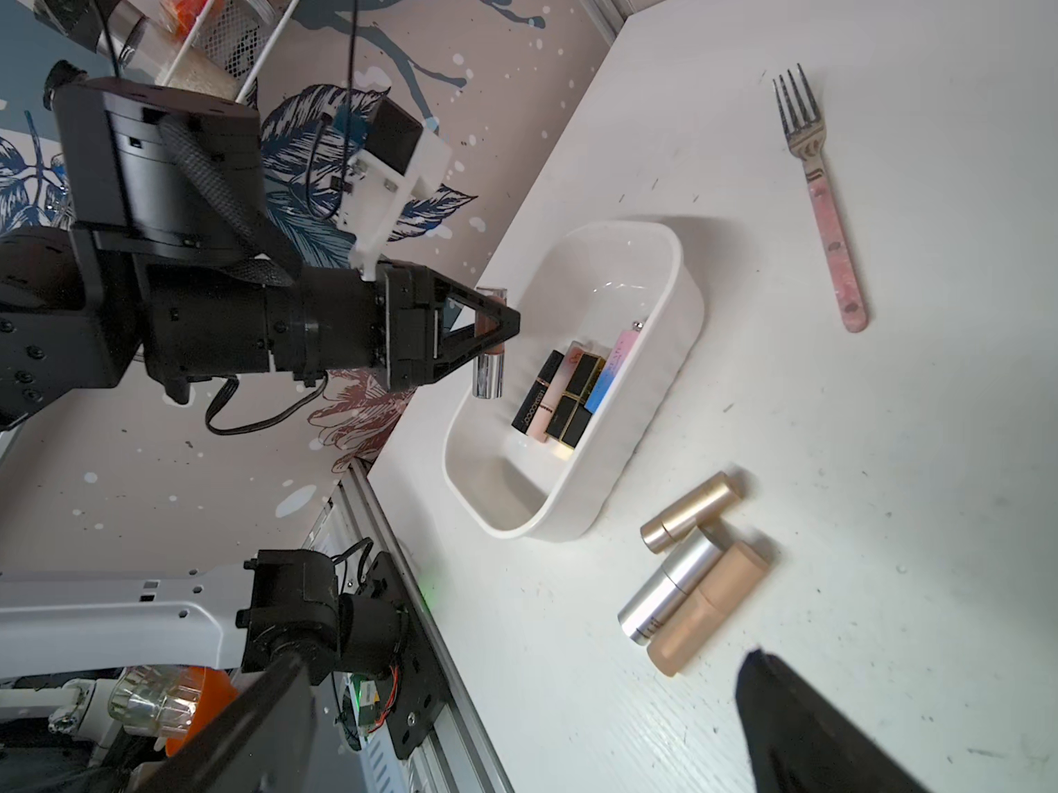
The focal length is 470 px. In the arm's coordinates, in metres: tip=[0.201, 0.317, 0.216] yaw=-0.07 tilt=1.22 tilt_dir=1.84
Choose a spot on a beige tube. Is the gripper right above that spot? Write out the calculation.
Beige tube: at (740, 570)
Going straight down, the gripper lands at: (820, 736)
Error right in the picture ≈ -0.011 m
Error up in the picture ≈ 0.070 m
Picture right, in the arm's axes = (cos(yaw), sin(yaw)) = (cos(-0.07), sin(-0.07)) = (0.998, -0.070)
Picture up, in the arm's axes = (-sin(yaw), cos(yaw)) = (0.070, 0.998)
Move = error right × picture right + error up × picture up = -0.011 × (0.998, -0.070) + 0.070 × (0.070, 0.998) = (-0.006, 0.071) m
Target = tip + move = (0.201, 0.317) + (-0.006, 0.071) = (0.195, 0.388) m
Distance to move = √((-0.006)² + 0.071²) = 0.071 m
Lined up (within 0.02 m)? 0.071 ≥ 0.02, so no
